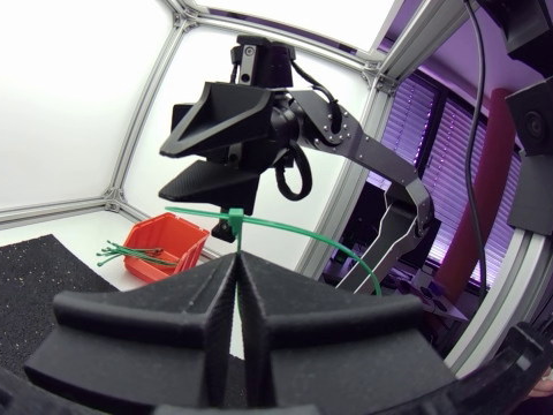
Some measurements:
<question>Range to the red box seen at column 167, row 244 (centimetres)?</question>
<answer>72.4 centimetres.</answer>
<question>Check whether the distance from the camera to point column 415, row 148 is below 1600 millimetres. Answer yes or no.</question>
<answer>no</answer>
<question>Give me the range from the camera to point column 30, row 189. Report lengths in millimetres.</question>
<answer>The camera is 461 millimetres from point column 30, row 189.</answer>
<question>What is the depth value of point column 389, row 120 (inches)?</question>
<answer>Somewhere near 94.6 inches.</answer>
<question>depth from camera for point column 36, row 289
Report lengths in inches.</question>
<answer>I'd say 11.9 inches.</answer>
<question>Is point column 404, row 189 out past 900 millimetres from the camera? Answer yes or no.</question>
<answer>no</answer>
